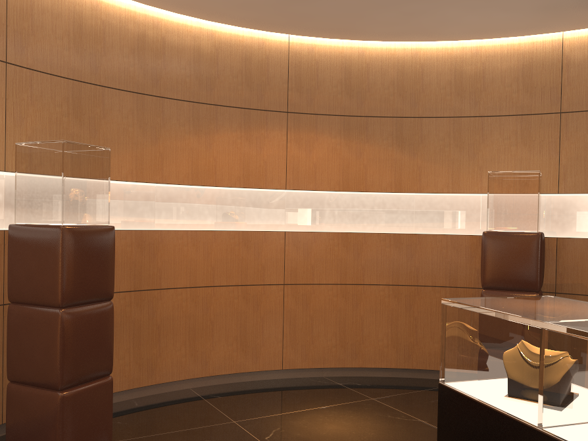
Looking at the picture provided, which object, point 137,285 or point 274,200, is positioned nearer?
point 137,285

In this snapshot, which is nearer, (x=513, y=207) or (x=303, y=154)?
(x=513, y=207)

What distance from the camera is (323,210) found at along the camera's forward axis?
18.9 feet

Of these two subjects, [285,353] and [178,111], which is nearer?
[178,111]

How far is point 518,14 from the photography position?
4.92 metres

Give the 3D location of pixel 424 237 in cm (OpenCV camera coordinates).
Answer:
(129, 17, 579)

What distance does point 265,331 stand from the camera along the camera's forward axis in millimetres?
5587

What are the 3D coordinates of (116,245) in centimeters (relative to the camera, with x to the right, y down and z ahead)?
(-146, 20, 477)

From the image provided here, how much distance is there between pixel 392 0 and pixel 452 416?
11.1ft

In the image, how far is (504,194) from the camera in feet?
16.0

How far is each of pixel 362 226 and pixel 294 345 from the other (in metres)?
1.35

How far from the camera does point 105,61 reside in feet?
15.4

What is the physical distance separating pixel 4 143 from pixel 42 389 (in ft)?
5.59

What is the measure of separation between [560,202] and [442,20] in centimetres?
199

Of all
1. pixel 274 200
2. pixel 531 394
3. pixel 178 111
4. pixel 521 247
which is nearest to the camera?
pixel 531 394

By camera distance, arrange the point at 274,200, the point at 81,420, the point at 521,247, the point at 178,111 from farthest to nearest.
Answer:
the point at 274,200, the point at 178,111, the point at 521,247, the point at 81,420

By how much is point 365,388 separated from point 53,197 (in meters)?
3.35

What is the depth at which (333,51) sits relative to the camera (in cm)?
576

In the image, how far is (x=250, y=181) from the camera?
5520mm

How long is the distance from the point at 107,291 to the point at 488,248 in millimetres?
3056

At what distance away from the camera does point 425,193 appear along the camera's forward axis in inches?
228

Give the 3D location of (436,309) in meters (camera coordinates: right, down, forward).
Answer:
(1.41, 0.88, 5.77)

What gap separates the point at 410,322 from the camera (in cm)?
580
